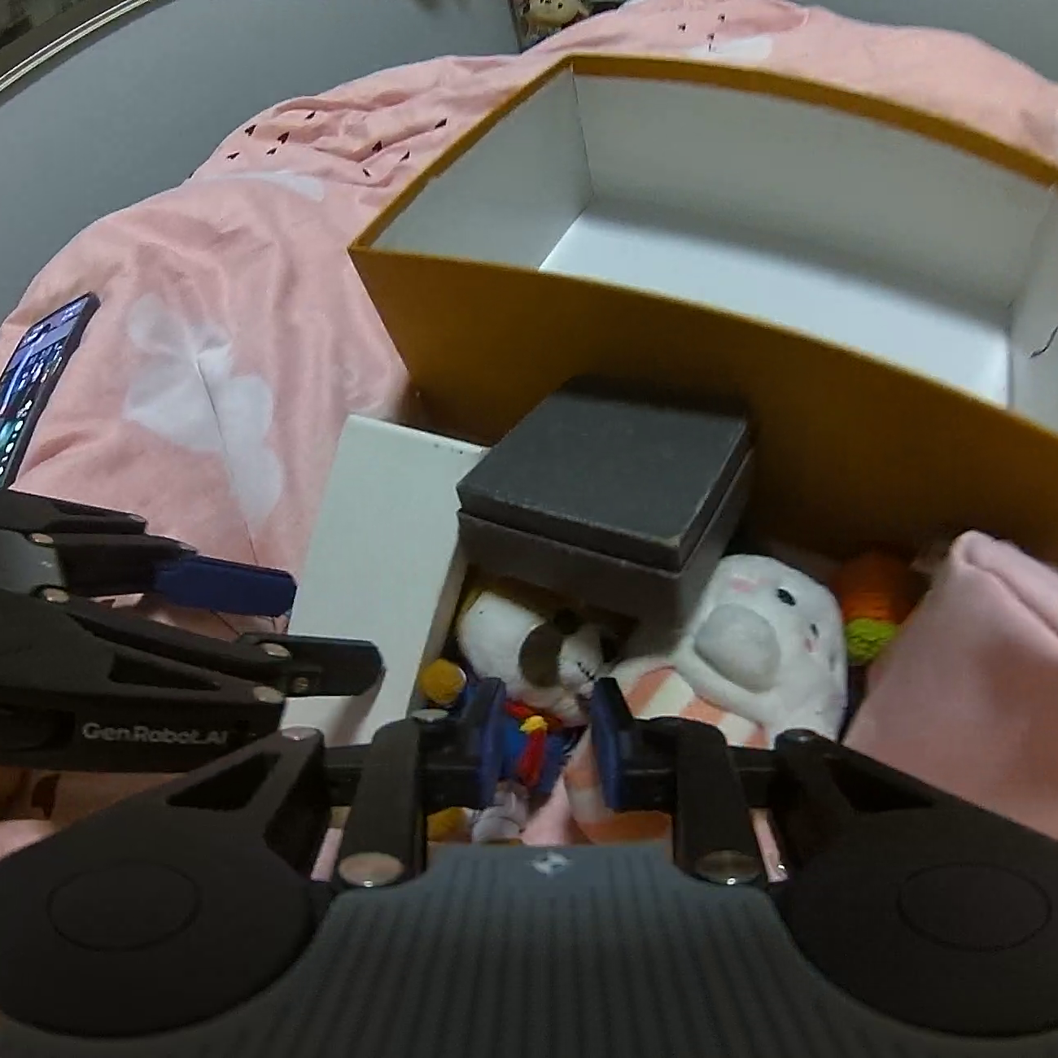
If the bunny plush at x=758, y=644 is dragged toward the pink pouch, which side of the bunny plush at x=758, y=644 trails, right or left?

left

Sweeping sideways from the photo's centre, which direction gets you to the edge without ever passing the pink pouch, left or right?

left

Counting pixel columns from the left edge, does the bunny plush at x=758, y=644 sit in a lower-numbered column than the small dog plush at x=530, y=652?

no

